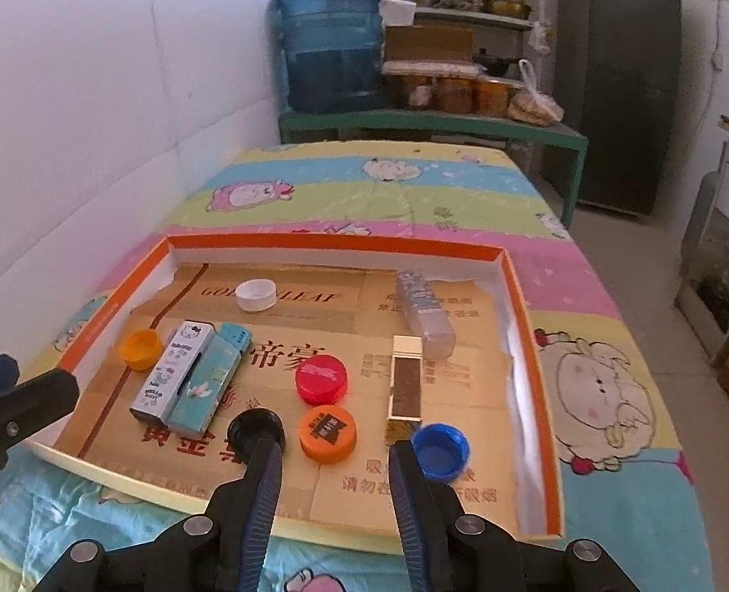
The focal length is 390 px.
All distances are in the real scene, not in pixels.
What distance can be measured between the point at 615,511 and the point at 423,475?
15.1 centimetres

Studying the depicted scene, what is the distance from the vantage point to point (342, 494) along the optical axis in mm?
172

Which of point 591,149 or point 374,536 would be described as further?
point 591,149

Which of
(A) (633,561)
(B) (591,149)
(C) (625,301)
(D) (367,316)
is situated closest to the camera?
(A) (633,561)

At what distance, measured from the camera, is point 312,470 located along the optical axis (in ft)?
0.60

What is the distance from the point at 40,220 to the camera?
26.5 centimetres

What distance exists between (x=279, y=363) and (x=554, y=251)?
0.30 metres

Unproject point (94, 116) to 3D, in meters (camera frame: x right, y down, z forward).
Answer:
(-0.284, -0.210, 0.318)

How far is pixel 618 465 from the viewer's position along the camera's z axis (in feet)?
0.58

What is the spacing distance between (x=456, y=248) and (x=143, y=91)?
0.43 meters

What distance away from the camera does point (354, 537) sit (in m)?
0.14

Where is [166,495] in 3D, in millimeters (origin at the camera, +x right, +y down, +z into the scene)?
(-88, 87, 141)

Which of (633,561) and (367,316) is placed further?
(367,316)

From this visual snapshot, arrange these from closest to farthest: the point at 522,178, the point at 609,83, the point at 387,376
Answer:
the point at 387,376, the point at 522,178, the point at 609,83

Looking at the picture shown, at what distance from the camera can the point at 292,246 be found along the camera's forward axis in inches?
12.83

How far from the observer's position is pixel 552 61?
161.8cm

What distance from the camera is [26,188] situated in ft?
0.79

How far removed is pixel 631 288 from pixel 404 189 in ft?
4.12

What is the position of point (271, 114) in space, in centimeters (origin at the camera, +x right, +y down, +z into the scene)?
(-22.1, -46.0, 88.0)

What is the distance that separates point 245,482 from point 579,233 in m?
1.86

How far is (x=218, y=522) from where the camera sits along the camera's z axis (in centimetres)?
7.2

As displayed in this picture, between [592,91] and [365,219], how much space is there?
1.79 metres
